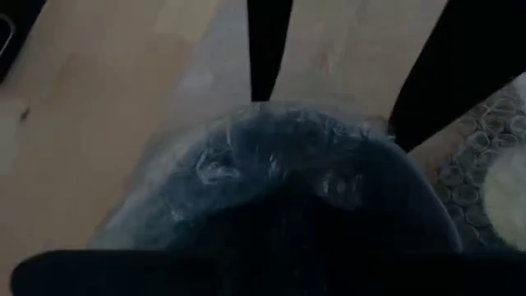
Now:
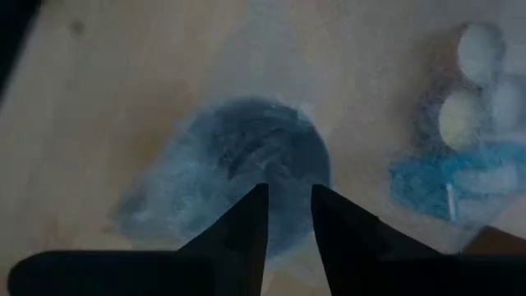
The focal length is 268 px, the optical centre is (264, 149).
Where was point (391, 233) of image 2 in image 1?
on the gripper
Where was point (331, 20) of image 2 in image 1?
[354, 79]
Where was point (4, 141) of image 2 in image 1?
out of view
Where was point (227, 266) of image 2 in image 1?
on the gripper
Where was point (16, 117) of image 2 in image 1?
out of view
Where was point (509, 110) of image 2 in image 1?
out of view
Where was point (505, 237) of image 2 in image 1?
out of view
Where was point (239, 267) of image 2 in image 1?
on the gripper
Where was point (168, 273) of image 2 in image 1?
on the gripper
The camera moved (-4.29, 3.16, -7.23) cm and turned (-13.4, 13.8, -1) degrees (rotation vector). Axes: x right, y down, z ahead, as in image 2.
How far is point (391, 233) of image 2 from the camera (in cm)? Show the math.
Match in image 1: it moves with the camera, so can't triangulate
Depth ≈ 6.6 cm
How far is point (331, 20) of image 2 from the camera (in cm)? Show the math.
Match in image 1: (354, 79)
Lens distortion: small
Without the rotation = (354, 79) rotated by (13.4, -13.8, 1) degrees = (293, 13)
Shift in x = 293 - 331 = -38 px
Pixels from centre = 293 - 264 = 29 px
Depth = (focal length × move right - pixels from centre × move ahead) / shift = (268 × (-4.29) - 29 × (-7.23)) / (-38) = (-1149.72 - (-209.67)) / (-38) = -940.05 / (-38) = 24.7 cm
